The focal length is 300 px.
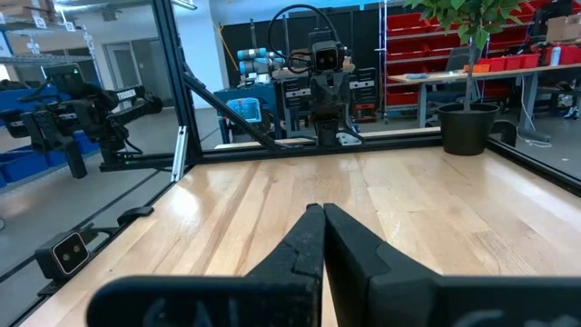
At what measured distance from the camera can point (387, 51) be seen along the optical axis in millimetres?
3886

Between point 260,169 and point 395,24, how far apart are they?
153.65 inches

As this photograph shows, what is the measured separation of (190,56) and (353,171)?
4525 mm

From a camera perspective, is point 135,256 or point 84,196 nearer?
point 135,256

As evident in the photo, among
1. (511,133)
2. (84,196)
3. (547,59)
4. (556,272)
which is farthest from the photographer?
(547,59)

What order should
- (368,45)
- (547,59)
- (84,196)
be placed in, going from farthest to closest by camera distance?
(368,45) > (547,59) > (84,196)

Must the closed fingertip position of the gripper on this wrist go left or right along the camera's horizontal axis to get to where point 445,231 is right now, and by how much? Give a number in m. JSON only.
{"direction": "right", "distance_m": 0.201}

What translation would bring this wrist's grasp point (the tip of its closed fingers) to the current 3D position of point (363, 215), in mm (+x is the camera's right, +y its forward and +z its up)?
(103, 356, -61)

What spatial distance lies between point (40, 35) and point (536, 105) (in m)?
6.209

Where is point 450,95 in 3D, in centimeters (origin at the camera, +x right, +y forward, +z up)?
(189.6, 347.6, 83.3)

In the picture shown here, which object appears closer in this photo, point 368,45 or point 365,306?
point 365,306

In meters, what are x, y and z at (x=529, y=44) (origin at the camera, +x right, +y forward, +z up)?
(2.857, 3.486, 1.450)

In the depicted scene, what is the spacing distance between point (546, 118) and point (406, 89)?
201.0cm

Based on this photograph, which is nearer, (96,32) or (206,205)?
(206,205)

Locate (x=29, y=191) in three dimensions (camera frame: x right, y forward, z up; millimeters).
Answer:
(-2918, 3226, -283)

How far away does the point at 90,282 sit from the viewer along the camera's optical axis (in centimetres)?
37.6

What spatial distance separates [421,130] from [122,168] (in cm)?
83.9

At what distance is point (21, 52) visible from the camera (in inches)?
124.79

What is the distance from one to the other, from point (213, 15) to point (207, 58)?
63.1 cm

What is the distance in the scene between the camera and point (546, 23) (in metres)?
3.510

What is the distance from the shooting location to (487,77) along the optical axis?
10.273 ft

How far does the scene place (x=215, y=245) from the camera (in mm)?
427

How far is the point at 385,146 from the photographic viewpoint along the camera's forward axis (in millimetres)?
761

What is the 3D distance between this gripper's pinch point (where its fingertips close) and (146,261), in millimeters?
383

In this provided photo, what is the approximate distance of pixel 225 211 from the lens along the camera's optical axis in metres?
0.528

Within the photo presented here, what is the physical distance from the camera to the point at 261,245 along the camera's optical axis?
1.362ft

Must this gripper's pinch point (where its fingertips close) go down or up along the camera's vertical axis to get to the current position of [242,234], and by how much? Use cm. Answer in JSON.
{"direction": "down", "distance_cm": 8.7}
